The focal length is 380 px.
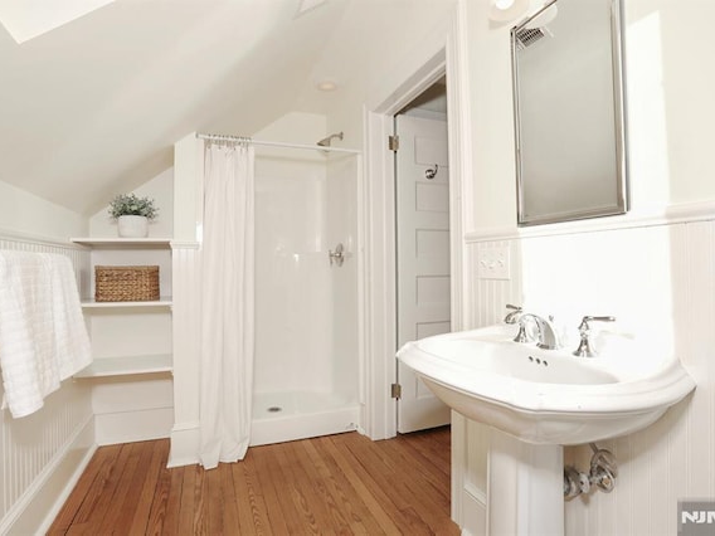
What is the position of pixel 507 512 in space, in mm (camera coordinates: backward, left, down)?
(-952, -371, 605)

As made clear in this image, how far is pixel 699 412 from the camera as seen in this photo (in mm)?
841

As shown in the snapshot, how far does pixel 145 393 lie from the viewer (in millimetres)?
2366

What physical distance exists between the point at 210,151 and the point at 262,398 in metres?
1.76

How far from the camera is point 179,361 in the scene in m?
2.03

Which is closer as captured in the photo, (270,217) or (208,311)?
(208,311)

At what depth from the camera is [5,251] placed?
118 centimetres

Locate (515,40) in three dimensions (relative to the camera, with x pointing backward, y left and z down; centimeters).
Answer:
(-127, -52, -75)

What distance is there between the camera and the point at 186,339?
2.04m

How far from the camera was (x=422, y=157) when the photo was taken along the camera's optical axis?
2.48 metres

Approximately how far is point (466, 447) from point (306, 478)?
84 centimetres

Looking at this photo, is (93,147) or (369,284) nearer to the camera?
(93,147)

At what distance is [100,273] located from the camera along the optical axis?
2.07 meters

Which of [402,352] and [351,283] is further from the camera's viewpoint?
[351,283]

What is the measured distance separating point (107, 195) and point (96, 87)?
45.1 inches

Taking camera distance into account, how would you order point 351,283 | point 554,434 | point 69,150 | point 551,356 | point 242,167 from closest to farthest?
point 554,434 < point 551,356 < point 69,150 < point 242,167 < point 351,283

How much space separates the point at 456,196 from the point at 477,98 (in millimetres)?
373

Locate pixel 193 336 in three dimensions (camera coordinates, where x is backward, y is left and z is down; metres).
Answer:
(-2.05, 0.88, 0.37)

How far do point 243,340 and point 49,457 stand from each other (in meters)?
0.95

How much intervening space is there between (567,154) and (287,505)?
1741 millimetres

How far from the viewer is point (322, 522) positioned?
1553mm

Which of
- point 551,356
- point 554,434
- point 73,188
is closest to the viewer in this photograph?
point 554,434

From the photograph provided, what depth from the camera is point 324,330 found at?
3006 millimetres
